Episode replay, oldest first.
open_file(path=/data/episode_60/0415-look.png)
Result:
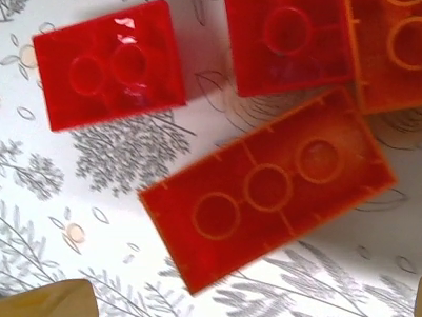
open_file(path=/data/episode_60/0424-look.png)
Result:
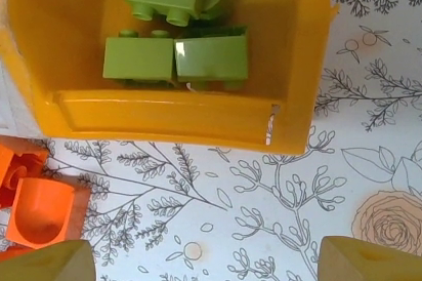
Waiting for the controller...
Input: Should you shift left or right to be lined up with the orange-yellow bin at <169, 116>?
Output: left
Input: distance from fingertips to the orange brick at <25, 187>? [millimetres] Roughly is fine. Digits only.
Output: 141
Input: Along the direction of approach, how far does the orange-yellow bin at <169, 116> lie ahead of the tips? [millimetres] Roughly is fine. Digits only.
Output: 81
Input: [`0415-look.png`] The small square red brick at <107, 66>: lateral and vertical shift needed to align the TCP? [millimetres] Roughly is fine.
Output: left by 45, then up by 39
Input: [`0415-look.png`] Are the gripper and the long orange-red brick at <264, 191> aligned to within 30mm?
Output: yes
